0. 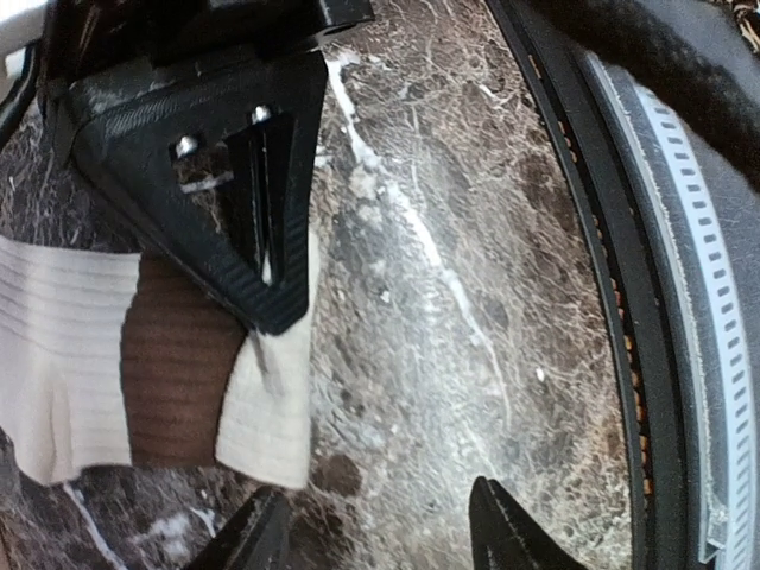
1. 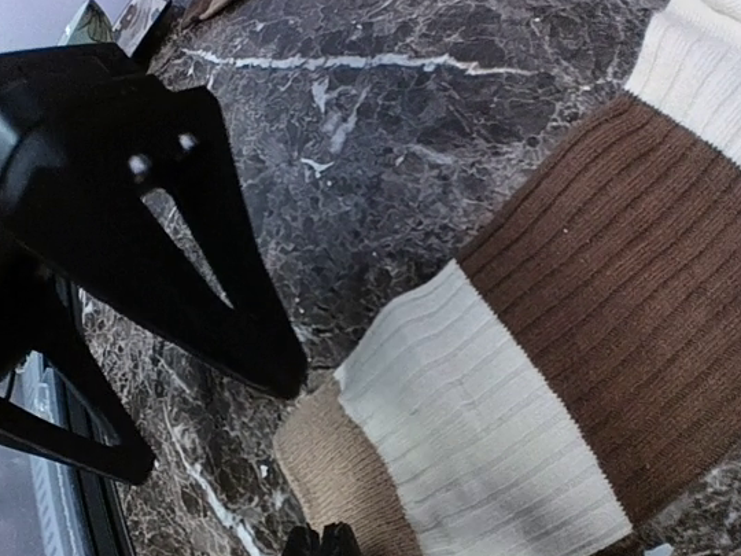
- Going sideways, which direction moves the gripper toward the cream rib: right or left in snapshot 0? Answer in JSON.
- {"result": "left"}
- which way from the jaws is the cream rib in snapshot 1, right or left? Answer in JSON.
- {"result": "right"}
